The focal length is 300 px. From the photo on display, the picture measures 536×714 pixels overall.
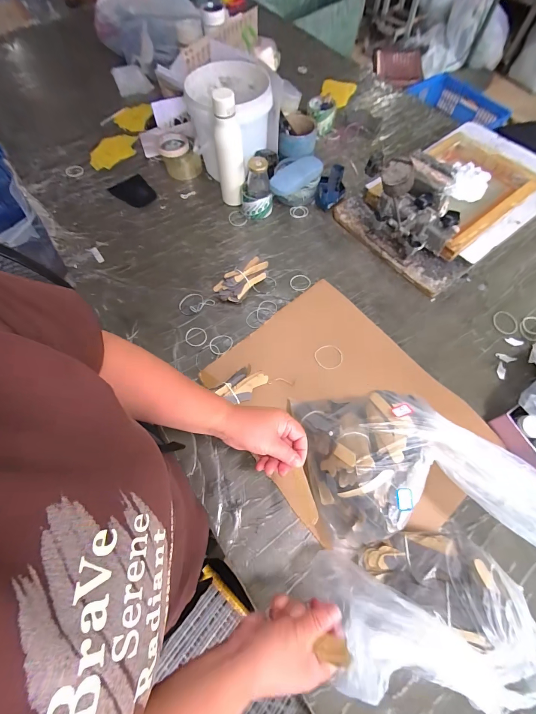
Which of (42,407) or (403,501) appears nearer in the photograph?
(42,407)

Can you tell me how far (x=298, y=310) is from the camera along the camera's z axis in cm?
66.2

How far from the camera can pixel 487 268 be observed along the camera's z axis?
2.293 ft

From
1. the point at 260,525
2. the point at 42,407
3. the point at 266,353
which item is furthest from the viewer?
the point at 266,353

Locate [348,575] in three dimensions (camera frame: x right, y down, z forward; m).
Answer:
(0.104, 0.283, 0.383)

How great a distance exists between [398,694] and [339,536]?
0.692 feet

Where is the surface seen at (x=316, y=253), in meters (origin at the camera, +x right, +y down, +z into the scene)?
(0.122, -0.261, 0.744)

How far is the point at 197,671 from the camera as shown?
285mm

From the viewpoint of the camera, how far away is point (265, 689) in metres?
0.282

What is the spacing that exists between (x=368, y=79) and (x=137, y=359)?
1.251 m

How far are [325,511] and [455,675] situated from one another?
202mm

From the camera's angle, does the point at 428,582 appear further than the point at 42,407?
Yes

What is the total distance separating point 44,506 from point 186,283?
1.950 feet

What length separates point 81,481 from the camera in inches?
8.19

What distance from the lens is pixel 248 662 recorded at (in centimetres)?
28.4

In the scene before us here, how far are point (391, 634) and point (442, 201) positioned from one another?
0.777 metres

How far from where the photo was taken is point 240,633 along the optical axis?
0.307 m

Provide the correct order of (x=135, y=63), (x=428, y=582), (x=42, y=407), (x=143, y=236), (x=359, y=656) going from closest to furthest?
(x=42, y=407) → (x=359, y=656) → (x=428, y=582) → (x=143, y=236) → (x=135, y=63)

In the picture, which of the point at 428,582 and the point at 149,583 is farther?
the point at 428,582

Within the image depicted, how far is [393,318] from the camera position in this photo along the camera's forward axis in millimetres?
664

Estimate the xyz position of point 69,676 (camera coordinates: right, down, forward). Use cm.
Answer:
(-11.4, 18.4, 17.1)

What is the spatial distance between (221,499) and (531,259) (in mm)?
877

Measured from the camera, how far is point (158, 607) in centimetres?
23.2
